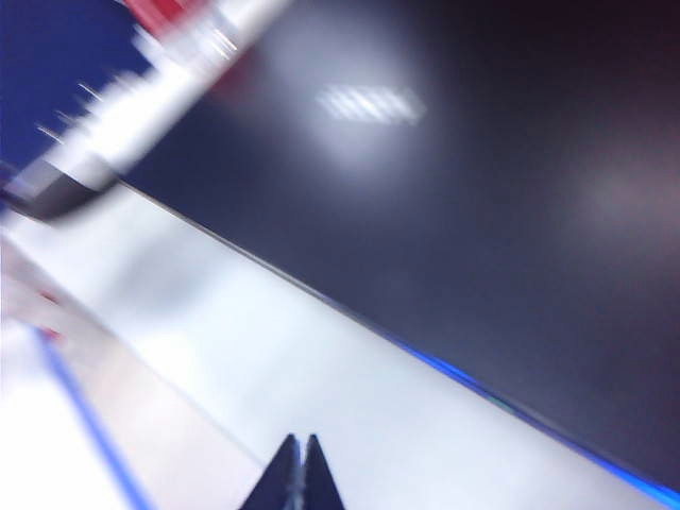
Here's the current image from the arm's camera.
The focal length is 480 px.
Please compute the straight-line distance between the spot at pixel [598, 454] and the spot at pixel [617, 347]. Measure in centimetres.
2.0 cm
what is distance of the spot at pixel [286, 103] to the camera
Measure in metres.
0.234 m
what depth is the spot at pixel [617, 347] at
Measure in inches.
3.6 in
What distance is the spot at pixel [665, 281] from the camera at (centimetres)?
9.4 cm
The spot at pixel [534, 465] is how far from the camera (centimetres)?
14.7 cm
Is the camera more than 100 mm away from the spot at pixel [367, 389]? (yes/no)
Yes
